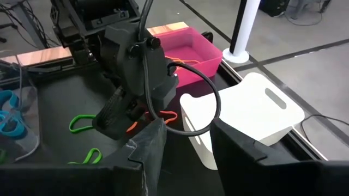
- Relative to the pink basket at (191, 45), how far back does the surface at (318, 89) sit?
- It's 104.2 cm farther away.
- Quick check: how far is the surface at (296, 65) from the pink basket at (191, 45)?
- Best guess: 181.8 cm.
- Which one is closer up, the surface at (178, 175) or the surface at (61, 72)?
- The surface at (178, 175) is nearer the lens.
- What depth does the camera see the surface at (27, 109) at?
- That's 42.2 cm.
- Quick one: depth of the surface at (148, 132)?
- Estimated at 8.3 cm.
